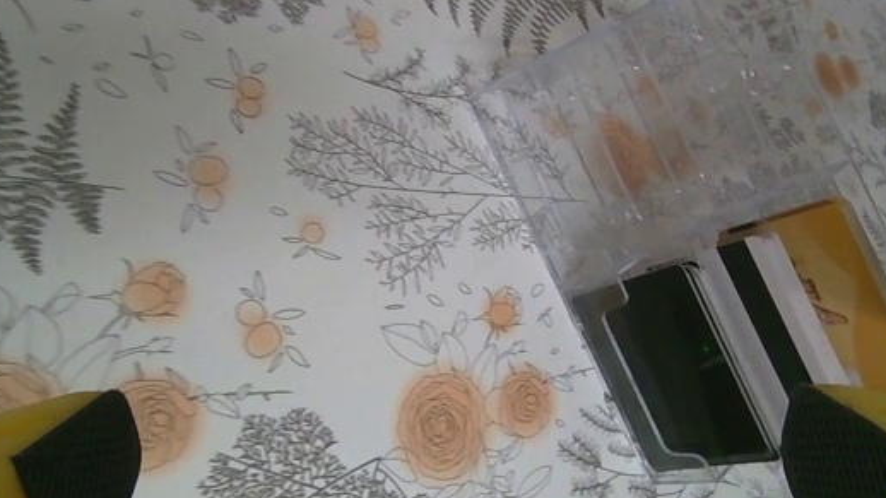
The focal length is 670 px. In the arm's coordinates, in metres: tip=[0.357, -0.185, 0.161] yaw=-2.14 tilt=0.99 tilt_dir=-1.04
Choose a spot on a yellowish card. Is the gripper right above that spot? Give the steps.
Yellowish card: pixel (850, 286)
Spot straight below the gripper: (194, 435)
Error right in the image ≈ 0.232 m
Error up in the image ≈ 0.056 m
Image right, in the arm's axes = (cos(yaw), sin(yaw)) = (cos(-2.14), sin(-2.14)) = (-0.539, -0.842)
Image up, in the arm's axes = (-sin(yaw), cos(yaw)) = (0.842, -0.539)
Move = error right × image right + error up × image up = 0.232 × (-0.539, -0.842) + 0.056 × (0.842, -0.539) = (-0.078, -0.226) m
Goal = tip + move = (0.357, -0.185) + (-0.078, -0.226) = (0.279, -0.411) m
Length of the move = √((-0.078)² + (-0.226)²) = 0.239 m
Lined up (within 0.02 m)? 0.239 ≥ 0.02, so no
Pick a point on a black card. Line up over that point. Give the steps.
Black card: pixel (688, 363)
Spot straight below the gripper: (194, 435)
Error right in the image ≈ 0.189 m
Error up in the image ≈ 0.028 m
Image right, in the arm's axes = (cos(yaw), sin(yaw)) = (cos(-2.14), sin(-2.14)) = (-0.539, -0.842)
Image up, in the arm's axes = (-sin(yaw), cos(yaw)) = (0.842, -0.539)
Move = error right × image right + error up × image up = 0.189 × (-0.539, -0.842) + 0.028 × (0.842, -0.539) = (-0.078, -0.174) m
Goal = tip + move = (0.357, -0.185) + (-0.078, -0.174) = (0.279, -0.359) m
Length of the move = √((-0.078)² + (-0.174)²) = 0.191 m
Lined up already (within 0.02 m)? 0.191 ≥ 0.02, so no
